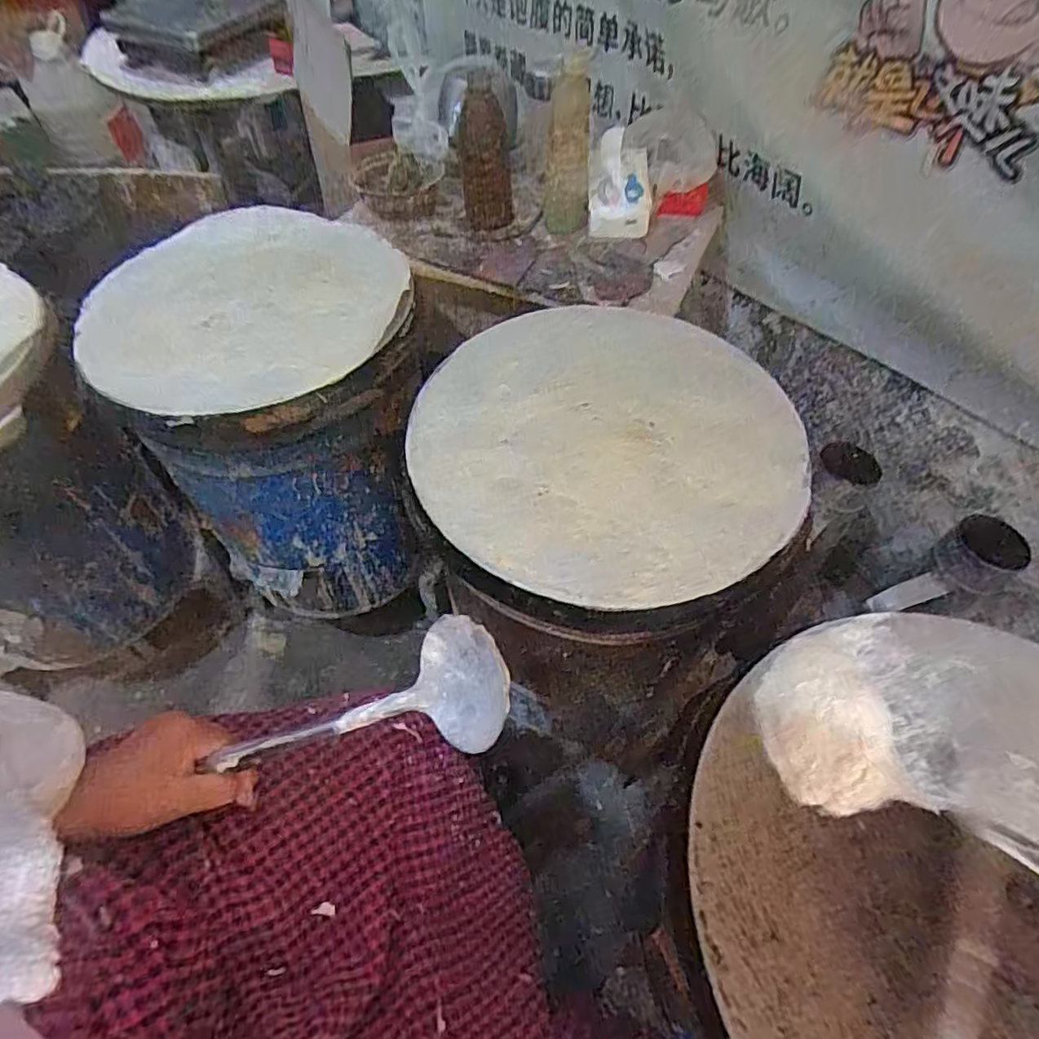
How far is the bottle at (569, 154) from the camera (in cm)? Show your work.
Opposite edges: (569, 51), (565, 234)
Actual size ≈ 25.5 cm
Size in pixels = √((569 - 565)² + (234 - 51)²) = 183 px
Focal length ≈ 600 px
Distance = focal length × actual size / size in pixels = 600 × 25.5 / 183 = 83.6 cm
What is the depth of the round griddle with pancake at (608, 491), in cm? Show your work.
Opposite edges: (405, 470), (811, 470)
Actual size ≈ 40.7 cm
Size in pixels = 811 - 405 = 406 px
Distance = focal length × actual size / size in pixels = 600 × 40.7 / 406 = 60.1 cm
